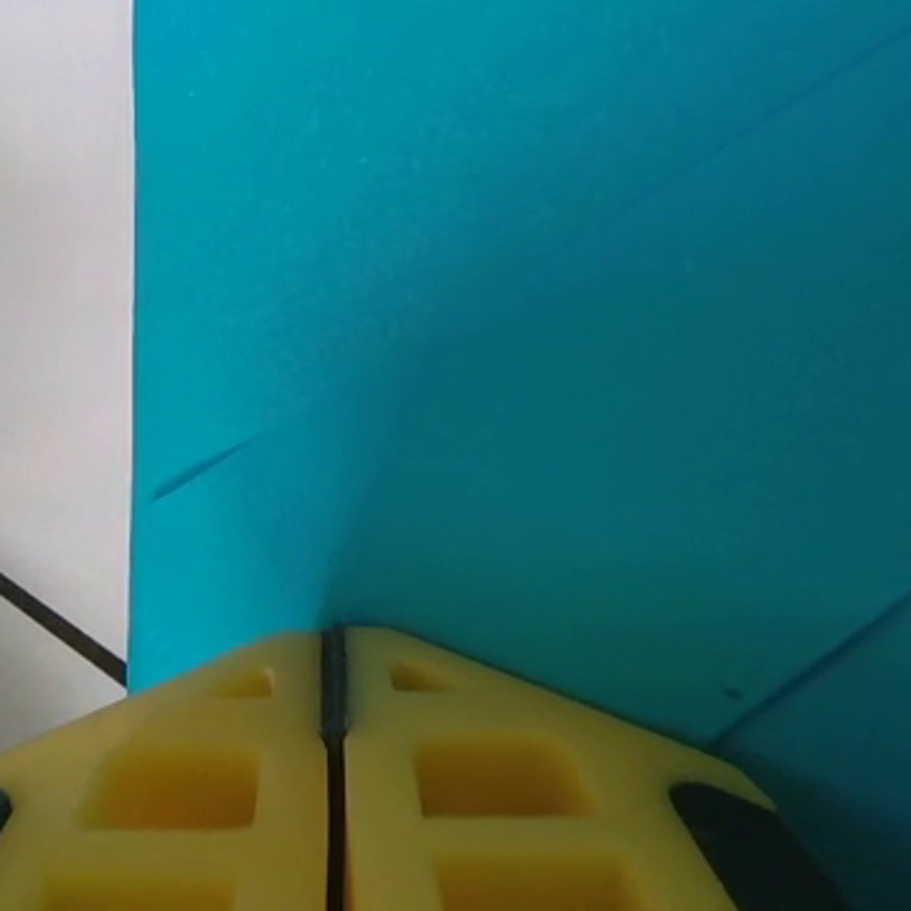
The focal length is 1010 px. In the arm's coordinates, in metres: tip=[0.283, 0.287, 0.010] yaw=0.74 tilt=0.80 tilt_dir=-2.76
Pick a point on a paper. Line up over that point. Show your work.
Paper: at (572, 252)
Where the gripper would land: (353, 673)
Gap right in the picture ≈ 0.023 m
Gap up in the picture ≈ 0.043 m
Picture right, in the arm's axes = (cos(yaw), sin(yaw)) = (cos(0.74), sin(0.74)) = (0.738, 0.674)
Picture up, in the arm's axes = (-sin(yaw), cos(yaw)) = (-0.674, 0.738)
Move = gap right × picture right + gap up × picture up = 0.023 × (0.738, 0.674) + 0.043 × (-0.674, 0.738) = (-0.012, 0.047) m
Target = tip + move = (0.283, 0.287) + (-0.012, 0.047) = (0.271, 0.334) m
Distance to move = √((-0.012)² + 0.047²) = 0.049 m
Lined up already (within 0.02 m)? 0.049 ≥ 0.02, so no
